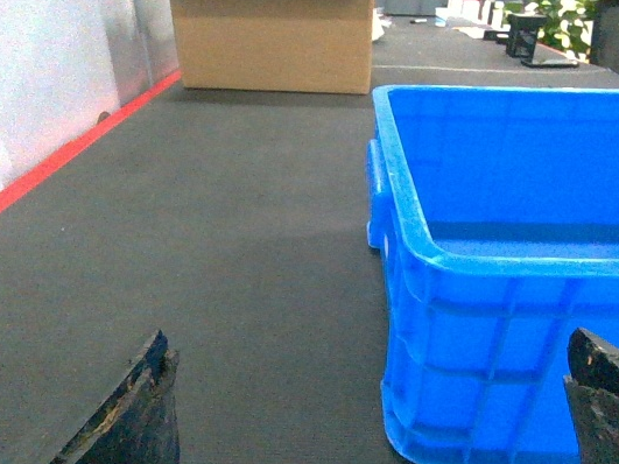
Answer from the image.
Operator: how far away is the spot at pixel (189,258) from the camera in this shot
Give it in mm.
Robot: 518 mm
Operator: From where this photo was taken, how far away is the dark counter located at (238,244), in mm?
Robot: 543 mm
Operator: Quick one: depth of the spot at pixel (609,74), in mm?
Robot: 1351 mm
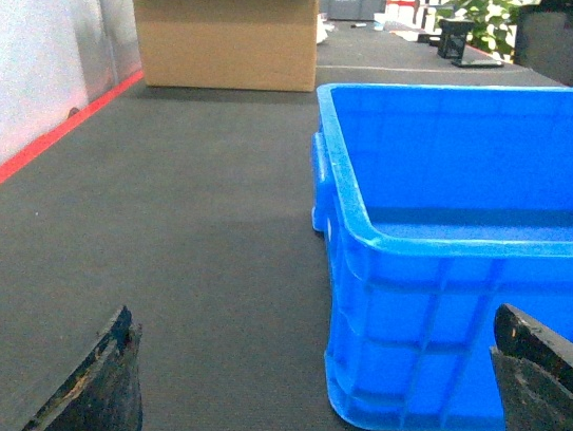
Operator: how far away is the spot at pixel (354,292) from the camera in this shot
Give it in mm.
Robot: 249 mm
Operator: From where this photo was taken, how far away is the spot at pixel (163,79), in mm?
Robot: 1102 mm
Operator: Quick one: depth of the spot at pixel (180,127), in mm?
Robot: 865 mm
